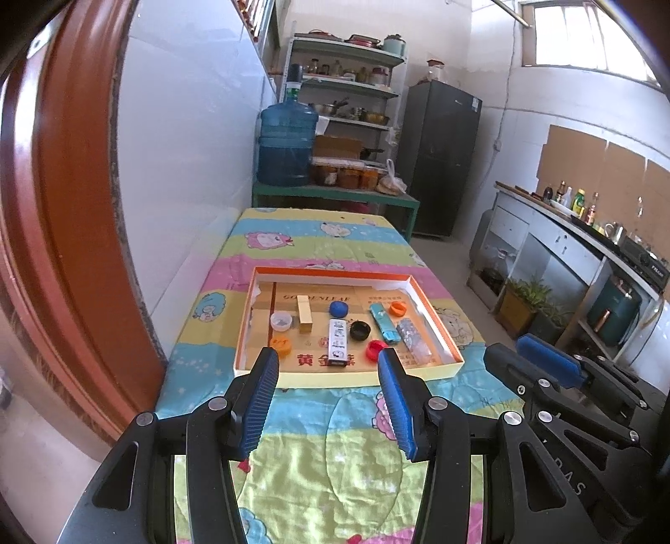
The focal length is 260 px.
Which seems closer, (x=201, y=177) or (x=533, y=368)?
(x=533, y=368)

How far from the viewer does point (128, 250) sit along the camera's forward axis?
0.634 feet

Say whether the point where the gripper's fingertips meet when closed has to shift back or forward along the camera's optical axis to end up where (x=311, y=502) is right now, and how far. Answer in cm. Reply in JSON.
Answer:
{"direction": "forward", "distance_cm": 5.1}

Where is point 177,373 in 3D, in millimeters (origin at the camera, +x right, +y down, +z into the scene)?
(-194, 109, 275)

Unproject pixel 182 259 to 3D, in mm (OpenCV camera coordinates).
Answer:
(-222, -42, 343)

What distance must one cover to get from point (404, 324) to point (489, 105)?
2.603 metres

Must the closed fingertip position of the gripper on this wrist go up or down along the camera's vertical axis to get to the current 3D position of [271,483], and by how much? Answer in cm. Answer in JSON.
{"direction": "down", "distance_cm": 15.4}

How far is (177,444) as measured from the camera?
6.1 cm

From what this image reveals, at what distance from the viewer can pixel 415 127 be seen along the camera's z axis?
71.47 inches

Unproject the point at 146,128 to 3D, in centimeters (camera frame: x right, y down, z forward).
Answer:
(-19.0, -16.4, 17.7)

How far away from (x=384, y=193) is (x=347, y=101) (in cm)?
141.2

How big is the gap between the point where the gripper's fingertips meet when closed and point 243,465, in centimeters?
18.0

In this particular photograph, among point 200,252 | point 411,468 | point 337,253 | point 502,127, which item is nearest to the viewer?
point 411,468

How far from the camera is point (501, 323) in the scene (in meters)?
1.300

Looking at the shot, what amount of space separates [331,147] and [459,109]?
144.2cm

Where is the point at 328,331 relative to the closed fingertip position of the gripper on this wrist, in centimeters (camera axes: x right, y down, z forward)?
(-0.2, 3.0, 24.8)

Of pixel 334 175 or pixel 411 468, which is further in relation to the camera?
pixel 334 175

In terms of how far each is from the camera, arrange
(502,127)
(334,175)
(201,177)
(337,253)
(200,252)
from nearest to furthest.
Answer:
1. (201,177)
2. (200,252)
3. (337,253)
4. (334,175)
5. (502,127)

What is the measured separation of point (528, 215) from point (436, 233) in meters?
1.274

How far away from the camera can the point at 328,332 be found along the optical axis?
0.378 metres

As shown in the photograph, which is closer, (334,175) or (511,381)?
(511,381)

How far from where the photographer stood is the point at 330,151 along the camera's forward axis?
1158mm

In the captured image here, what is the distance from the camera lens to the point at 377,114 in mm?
1814

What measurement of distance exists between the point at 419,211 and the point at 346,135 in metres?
0.982

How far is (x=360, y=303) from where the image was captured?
0.447 metres

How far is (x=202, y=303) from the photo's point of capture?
1.281 feet

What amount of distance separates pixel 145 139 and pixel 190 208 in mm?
178
